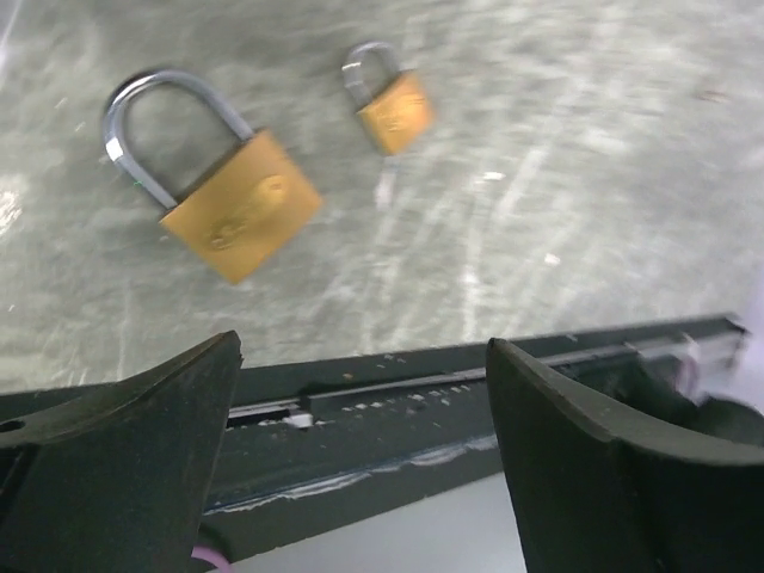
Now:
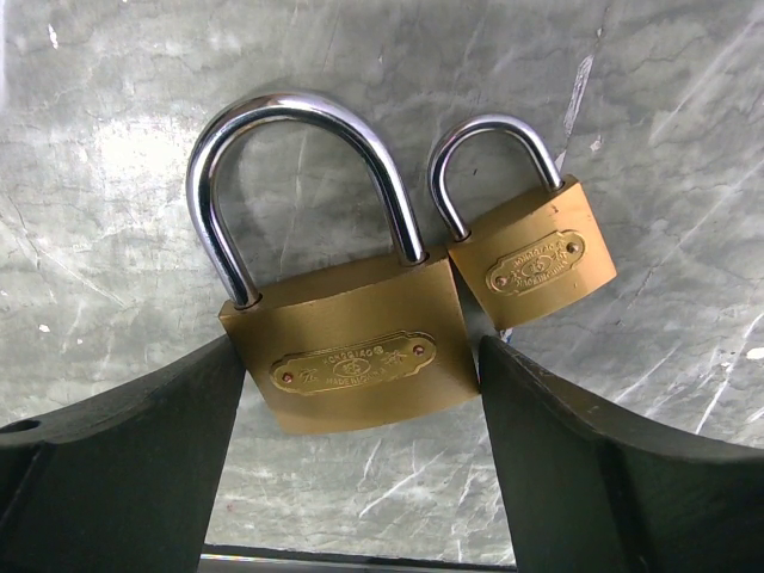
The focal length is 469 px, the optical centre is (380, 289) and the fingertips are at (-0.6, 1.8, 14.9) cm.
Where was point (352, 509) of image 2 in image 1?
[302, 314]
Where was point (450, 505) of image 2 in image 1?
[362, 300]
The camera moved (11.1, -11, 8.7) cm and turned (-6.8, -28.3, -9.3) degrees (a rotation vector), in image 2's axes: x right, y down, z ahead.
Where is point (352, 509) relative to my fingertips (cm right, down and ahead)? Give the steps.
Match in image 1: (302, 314)
Lens distortion: small
Without the rotation = (302, 314) rotated by (6.8, 28.3, 9.3) degrees = (541, 263)
Shift in y = 263 − 509 = -246 px
Pixels from centre = 263 − 289 = -26 px
Depth = (focal length × move down − pixels from centre × move ahead) / shift = (469 × (-11) − (-26) × 8.7) / (-246) = (-5159 − (-226.2)) / (-246) = -4932.8 / (-246) = 20.1 cm
Right of the camera = (x − centre x) × depth / focal length = (352 − 380) × 20.1 / 469 = -1.2 cm
Down from the camera = (y − centre y) × depth / focal length = (509 − 289) × 20.1 / 469 = 9.4 cm
From the fingertips = (right, down, depth) − fingertips = (-1.2, 9.4, 20.1) − (-0.6, 1.8, 14.9) = (-0.6, 7.6, 5.2) cm
If I closed now, would that point be between the fingertips? no
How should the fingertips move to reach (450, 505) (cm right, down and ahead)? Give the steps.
Match in image 1: (362, 300)
Lens distortion: small
Without the rotation = (362, 300) rotated by (6.8, 28.3, 9.3) degrees = (613, 259)
Shift in y = 259 − 505 = -246 px
Pixels from centre = 259 − 289 = -30 px
Depth = (focal length × move down − pixels from centre × move ahead) / shift = (469 × (-11) − (-30) × 8.7) / (-246) = (-5159 − (-261)) / (-246) = -4898 / (-246) = 19.9 cm
Right of the camera = (x − centre x) × depth / focal length = (450 − 380) × 19.9 / 469 = 3.0 cm
Down from the camera = (y − centre y) × depth / focal length = (505 − 289) × 19.9 / 469 = 9.2 cm
From the fingertips = (right, down, depth) − fingertips = (3.0, 9.2, 19.9) − (-0.6, 1.8, 14.9) = (3.6, 7.4, 5.0) cm
If I closed now, would that point be between the fingertips? no
